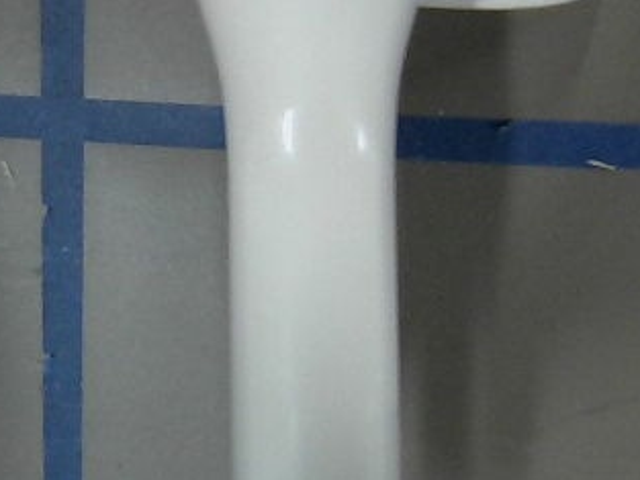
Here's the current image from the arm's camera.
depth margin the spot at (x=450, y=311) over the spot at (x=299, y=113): 9.7 centimetres.
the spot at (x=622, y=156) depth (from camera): 21.6 centimetres.
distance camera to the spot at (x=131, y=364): 22.6 centimetres.
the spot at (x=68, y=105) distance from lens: 21.2 centimetres.
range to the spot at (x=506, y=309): 22.3 centimetres.
